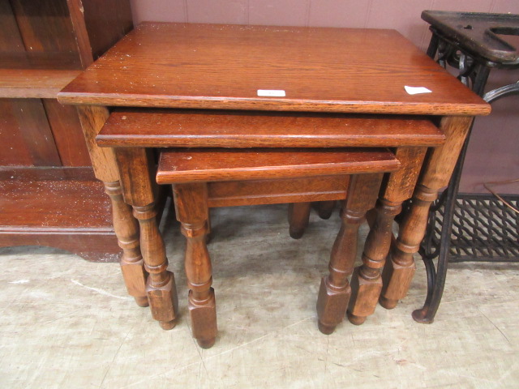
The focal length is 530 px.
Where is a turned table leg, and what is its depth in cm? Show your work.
Position in the image: (117, 203)
Endpoints: (88, 106), (145, 305)
Size in the image = sqrt((145 - 88)^2 + (305 - 106)^2) = 207 px
True size: about 35.8 cm
Distance = focal length * true size / size in the image = 530 * 35.8 / 207 = 91.7 cm
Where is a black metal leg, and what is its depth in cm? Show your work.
Position in the image: (446, 225)
Endpoints: (422, 322), (478, 65)
Size in the image = sqrt((478 - 422)^2 + (322 - 65)^2) = 263 px
True size: about 50.4 cm
Distance = focal length * true size / size in the image = 530 * 50.4 / 263 = 101.6 cm
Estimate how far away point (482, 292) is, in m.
1.113
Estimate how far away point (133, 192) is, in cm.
80.8
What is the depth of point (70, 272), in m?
1.138
